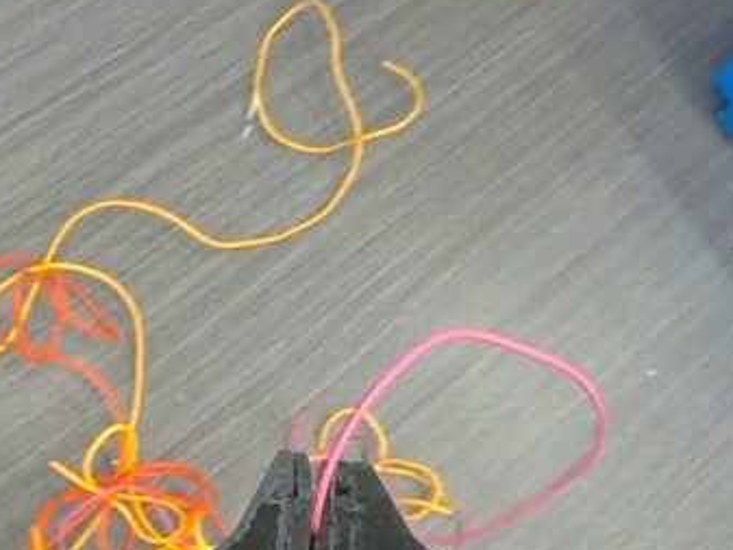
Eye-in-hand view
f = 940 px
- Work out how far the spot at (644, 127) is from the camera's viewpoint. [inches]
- About 18.1in
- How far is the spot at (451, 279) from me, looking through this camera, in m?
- About 0.421m
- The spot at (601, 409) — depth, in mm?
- About 422mm
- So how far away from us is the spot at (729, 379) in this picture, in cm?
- About 44.1cm
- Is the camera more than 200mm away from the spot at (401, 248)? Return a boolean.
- True
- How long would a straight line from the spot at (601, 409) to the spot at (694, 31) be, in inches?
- About 7.8in
